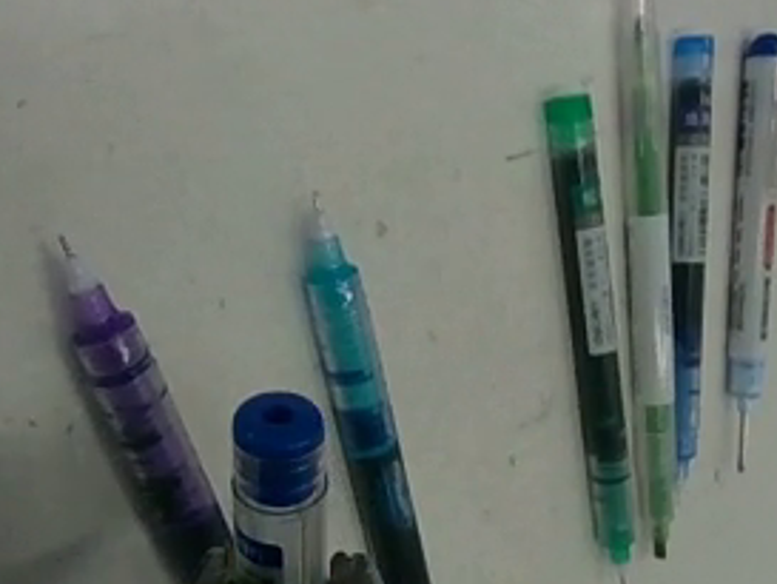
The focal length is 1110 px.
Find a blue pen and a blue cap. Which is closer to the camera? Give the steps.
Blue pen: pixel (690, 55), depth ≈ 28.3 cm
Blue cap: pixel (280, 431), depth ≈ 10.3 cm
Comparison: 10.3 < 28.3
Closer: blue cap
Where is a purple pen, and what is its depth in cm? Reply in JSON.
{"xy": [120, 368], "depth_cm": 15.6}
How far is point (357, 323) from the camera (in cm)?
19.2
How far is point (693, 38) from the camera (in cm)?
28.4
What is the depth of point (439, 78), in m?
0.214
